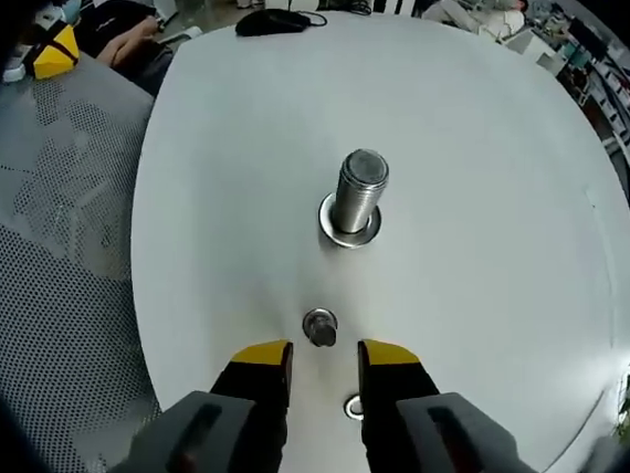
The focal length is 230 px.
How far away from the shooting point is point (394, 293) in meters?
0.14

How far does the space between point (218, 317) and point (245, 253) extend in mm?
46

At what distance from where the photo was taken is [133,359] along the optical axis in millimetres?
128

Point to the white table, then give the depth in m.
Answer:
(478, 142), 0.182 m

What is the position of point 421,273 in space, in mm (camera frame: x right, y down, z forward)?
(71, 24, 143)

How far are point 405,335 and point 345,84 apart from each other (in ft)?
0.75

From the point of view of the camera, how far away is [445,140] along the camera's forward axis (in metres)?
0.18

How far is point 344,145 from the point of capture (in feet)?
0.57

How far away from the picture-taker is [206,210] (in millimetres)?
155

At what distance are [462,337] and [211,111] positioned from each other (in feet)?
0.94

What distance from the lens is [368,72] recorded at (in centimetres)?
20.9

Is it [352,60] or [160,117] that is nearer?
[160,117]

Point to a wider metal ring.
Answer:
(347, 230)

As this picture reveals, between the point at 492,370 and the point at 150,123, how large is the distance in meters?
0.40

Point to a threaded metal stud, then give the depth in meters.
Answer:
[359, 191], 0.090 meters

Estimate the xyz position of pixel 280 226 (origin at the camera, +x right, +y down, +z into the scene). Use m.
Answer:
(-0.023, -0.007, 0.152)

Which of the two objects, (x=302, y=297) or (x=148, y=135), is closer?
(x=302, y=297)

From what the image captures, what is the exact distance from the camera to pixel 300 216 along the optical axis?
0.15m

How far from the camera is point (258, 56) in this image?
22.1 cm

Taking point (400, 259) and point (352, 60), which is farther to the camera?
point (352, 60)
